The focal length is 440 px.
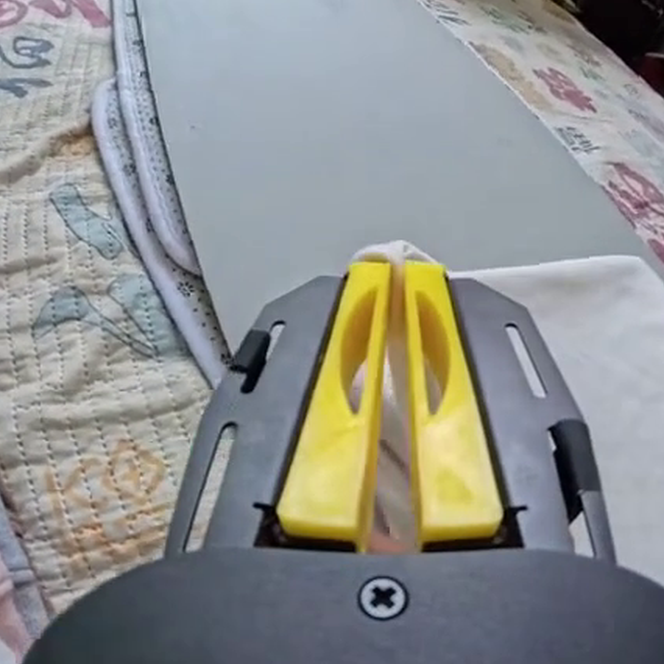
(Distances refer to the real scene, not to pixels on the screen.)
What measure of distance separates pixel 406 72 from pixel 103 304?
17.27 inches

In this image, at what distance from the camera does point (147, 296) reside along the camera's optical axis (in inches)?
10.91

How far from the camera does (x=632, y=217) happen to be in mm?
513

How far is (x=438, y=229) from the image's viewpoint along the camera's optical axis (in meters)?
0.349

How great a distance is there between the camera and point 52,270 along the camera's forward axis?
0.263m

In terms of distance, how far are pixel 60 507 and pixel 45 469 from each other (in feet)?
0.071

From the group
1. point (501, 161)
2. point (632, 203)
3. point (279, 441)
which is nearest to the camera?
point (279, 441)

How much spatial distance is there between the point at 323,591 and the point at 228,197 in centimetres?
29.0

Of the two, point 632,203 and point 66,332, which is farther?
point 632,203

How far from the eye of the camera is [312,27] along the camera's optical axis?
46.8 cm

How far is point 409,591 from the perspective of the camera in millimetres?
52

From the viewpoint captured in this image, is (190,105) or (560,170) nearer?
(190,105)

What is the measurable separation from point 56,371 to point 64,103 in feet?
0.850

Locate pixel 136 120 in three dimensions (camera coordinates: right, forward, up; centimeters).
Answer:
(-17.0, 32.3, 16.9)

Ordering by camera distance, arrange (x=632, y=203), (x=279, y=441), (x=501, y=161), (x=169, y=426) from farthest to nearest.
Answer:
(x=632, y=203) > (x=501, y=161) > (x=169, y=426) > (x=279, y=441)

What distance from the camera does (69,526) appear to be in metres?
0.203

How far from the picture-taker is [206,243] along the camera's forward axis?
0.280m

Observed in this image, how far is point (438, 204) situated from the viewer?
0.364 m

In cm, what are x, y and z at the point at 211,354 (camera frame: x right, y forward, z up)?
(-7.3, 26.4, -1.5)

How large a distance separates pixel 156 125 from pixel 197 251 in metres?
0.138

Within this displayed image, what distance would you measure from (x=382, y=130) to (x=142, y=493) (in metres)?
0.367

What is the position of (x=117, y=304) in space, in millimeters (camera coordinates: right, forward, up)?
(-138, 267, 13)

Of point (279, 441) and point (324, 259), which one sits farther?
point (324, 259)
